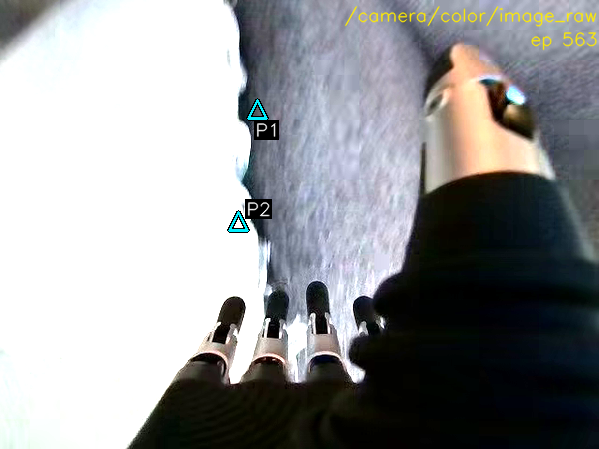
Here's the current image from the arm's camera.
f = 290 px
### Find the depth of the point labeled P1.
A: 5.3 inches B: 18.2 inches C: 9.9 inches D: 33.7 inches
C: 9.9 inches

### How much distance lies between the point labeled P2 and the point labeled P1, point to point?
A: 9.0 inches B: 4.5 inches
B: 4.5 inches

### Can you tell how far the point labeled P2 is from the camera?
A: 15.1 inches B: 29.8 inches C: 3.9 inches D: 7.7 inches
D: 7.7 inches

